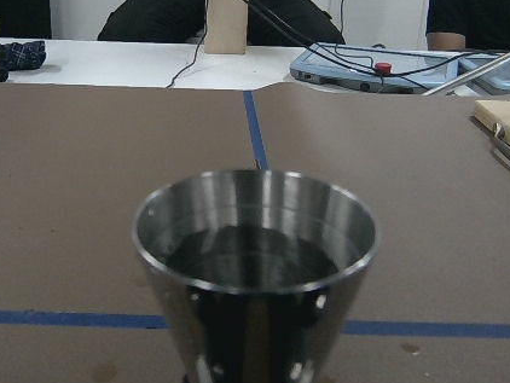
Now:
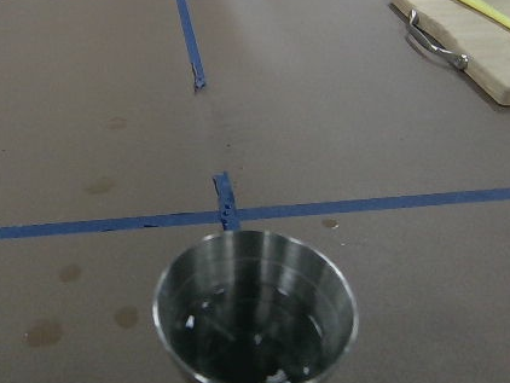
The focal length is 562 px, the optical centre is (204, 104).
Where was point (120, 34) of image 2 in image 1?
[184, 127]
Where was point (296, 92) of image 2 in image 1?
[369, 198]
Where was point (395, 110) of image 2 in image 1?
[484, 226]
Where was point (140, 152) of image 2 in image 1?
hidden
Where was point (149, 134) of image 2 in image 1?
hidden
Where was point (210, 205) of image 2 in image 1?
hidden
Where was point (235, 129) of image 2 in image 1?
hidden
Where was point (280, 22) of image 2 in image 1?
[352, 126]
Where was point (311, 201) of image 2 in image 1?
[387, 319]
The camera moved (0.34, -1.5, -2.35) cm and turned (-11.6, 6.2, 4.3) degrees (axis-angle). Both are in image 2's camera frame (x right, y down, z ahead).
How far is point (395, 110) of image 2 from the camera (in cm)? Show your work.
Same point in image 1: (484, 226)
Lens distortion: small
Without the rotation = (484, 226) rotated by (11.6, -6.2, -4.3) degrees = (411, 90)
Shift in y = 90 − 110 = -20 px
Pixels from centre = 90 − 104 = -14 px
Depth = (focal length × move down − pixels from centre × move ahead) ÷ shift = (562 × (-1.5) − (-14) × (-2.35)) ÷ (-20) = (-843 − 32.9) ÷ (-20) = -875.9 ÷ (-20) = 43.8 cm
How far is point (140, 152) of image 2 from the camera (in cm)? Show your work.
Same point in image 1: hidden, so can't triangulate
Estimated depth ≈ 38.6 cm
